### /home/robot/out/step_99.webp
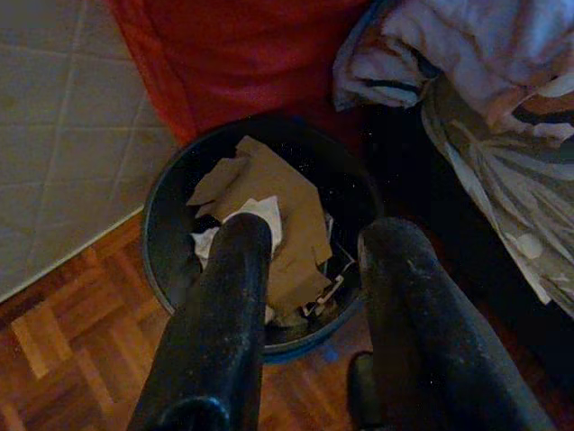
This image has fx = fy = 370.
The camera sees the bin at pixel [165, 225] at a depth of 477 mm.
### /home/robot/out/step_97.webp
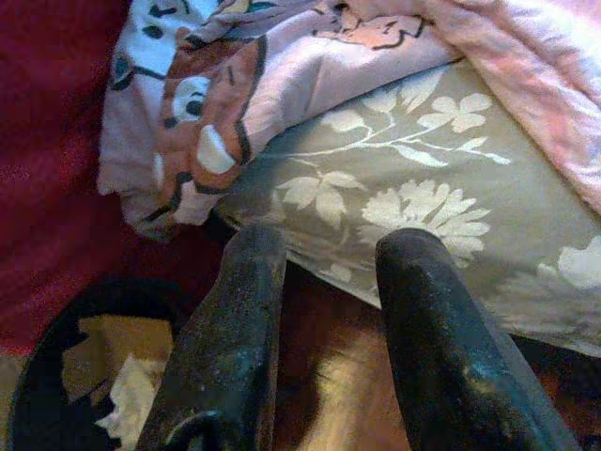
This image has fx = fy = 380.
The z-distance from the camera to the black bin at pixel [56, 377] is 548 mm.
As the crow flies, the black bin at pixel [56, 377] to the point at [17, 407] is 55 mm.
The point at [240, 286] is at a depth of 69 mm.
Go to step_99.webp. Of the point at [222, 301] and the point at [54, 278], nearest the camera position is the point at [222, 301].
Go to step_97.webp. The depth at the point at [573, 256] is 276 mm.
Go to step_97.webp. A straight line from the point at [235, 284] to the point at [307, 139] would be 304 mm long.
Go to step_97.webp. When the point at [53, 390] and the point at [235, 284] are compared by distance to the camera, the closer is the point at [235, 284].
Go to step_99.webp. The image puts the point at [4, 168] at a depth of 485 mm.
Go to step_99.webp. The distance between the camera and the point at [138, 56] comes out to 341 mm.
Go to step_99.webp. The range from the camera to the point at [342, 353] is 666 mm.
